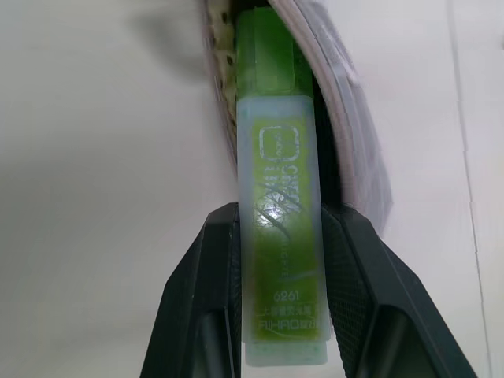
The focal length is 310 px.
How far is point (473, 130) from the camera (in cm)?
27.6
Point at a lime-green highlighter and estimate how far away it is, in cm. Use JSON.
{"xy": [286, 315], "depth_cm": 8.3}
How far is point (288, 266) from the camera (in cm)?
8.3
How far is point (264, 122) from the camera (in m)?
0.088
